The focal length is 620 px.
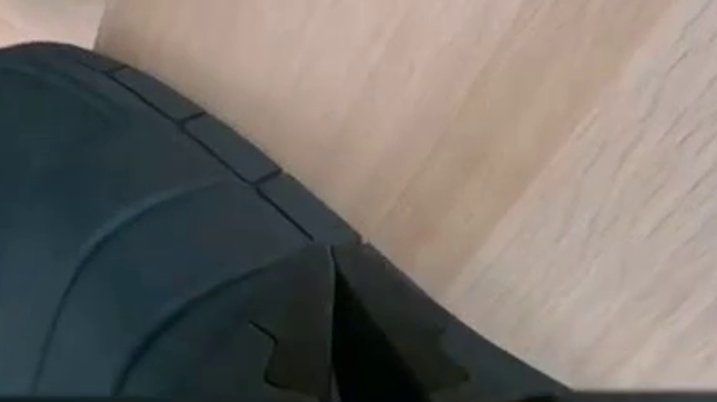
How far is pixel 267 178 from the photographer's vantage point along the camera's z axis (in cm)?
13.7

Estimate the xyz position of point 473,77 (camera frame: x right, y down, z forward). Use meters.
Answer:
(0.022, -0.024, 0.122)

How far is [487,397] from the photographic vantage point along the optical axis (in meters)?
0.061

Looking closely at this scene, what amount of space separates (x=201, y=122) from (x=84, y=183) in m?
0.030

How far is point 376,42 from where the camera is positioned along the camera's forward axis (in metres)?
0.126

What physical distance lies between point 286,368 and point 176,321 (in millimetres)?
50

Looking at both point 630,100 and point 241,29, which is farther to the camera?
point 241,29

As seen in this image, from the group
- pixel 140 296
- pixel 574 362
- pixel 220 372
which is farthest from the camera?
pixel 574 362

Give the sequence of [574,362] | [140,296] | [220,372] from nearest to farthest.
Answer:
[220,372] → [140,296] → [574,362]

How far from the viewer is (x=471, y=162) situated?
128mm

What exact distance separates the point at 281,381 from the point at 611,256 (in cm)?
8.4

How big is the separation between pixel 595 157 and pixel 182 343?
0.081 metres

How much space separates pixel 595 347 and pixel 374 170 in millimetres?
56

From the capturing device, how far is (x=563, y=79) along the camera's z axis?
116 mm

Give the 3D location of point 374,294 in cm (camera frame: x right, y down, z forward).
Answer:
(0.2, 1.2, 8.4)

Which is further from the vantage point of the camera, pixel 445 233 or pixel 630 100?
pixel 445 233

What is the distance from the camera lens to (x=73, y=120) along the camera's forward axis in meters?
0.133

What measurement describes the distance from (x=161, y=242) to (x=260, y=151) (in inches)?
1.47

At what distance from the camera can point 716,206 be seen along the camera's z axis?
4.50 inches

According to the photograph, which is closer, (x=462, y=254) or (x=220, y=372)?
(x=220, y=372)

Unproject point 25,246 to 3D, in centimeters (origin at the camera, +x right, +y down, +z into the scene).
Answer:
(-7.5, 1.1, 13.2)

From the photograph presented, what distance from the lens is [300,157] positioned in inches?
5.63

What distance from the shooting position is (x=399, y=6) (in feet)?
0.398
